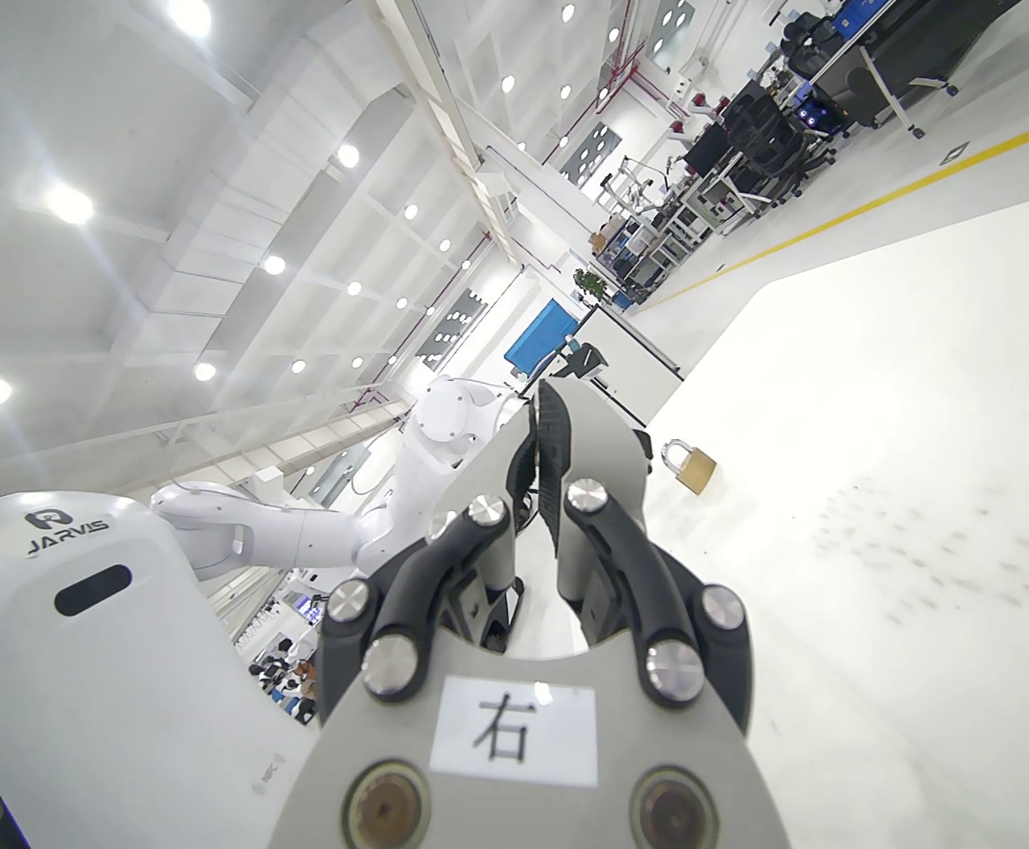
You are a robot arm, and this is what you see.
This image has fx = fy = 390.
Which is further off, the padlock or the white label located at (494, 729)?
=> padlock
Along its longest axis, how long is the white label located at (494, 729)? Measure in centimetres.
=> 2.2
